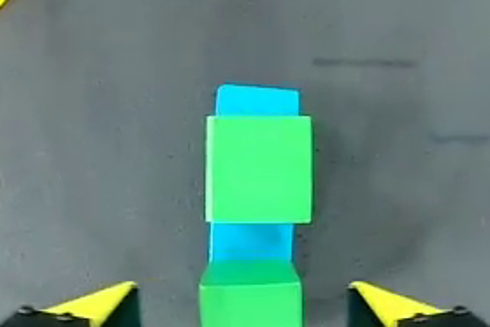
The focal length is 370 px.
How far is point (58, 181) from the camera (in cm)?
15.8
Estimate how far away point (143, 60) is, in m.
0.162
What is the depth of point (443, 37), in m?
0.167
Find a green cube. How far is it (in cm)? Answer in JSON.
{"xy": [259, 155], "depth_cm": 10.3}
